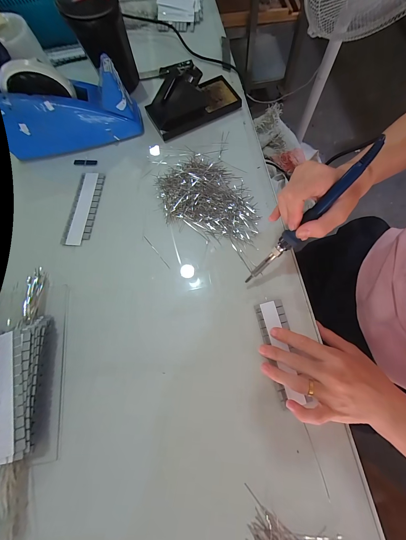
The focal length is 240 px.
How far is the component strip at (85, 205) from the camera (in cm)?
38.2
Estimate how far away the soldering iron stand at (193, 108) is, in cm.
42.1
